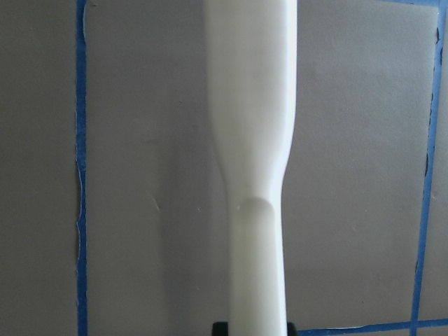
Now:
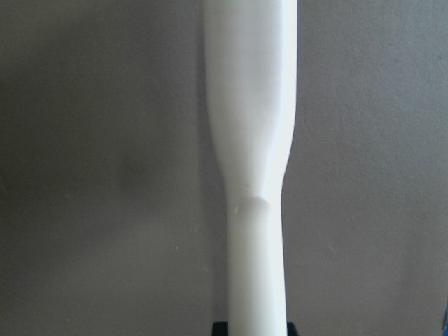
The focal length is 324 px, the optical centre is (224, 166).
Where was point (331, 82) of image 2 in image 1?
[352, 132]
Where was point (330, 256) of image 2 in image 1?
[353, 234]
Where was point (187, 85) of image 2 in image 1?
hidden
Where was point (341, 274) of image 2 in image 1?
[359, 245]
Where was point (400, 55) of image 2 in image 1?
[389, 115]
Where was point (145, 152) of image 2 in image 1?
hidden
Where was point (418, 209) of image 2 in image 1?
[400, 203]
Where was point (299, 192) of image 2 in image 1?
[336, 198]
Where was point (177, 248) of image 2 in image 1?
hidden
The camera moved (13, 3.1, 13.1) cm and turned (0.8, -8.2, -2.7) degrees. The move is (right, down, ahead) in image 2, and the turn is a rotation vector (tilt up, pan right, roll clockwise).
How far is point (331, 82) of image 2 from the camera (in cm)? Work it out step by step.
Same point in image 1: (352, 132)
Lens distortion: small
Without the rotation = (352, 132) rotated by (-0.8, 8.2, 2.7) degrees = (411, 142)
Disparity in x = 411 - 331 = 80 px
Pixels from centre = 411 - 224 = 187 px
Depth = (focal length * move right - pixels from centre * move ahead) / disparity = (324 * 13 - 187 * 13.1) / 80 = (4212 - 2449.7) / 80 = 1762.3 / 80 = 22.0 cm
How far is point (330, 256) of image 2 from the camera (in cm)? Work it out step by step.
Same point in image 1: (353, 234)
Lens distortion: small
Without the rotation = (353, 234) rotated by (-0.8, 8.2, 2.7) degrees = (407, 251)
Disparity in x = 407 - 330 = 77 px
Pixels from centre = 407 - 224 = 183 px
Depth = (focal length * move right - pixels from centre * move ahead) / disparity = (324 * 13 - 183 * 13.1) / 77 = (4212 - 2397.3) / 77 = 1814.7 / 77 = 23.6 cm
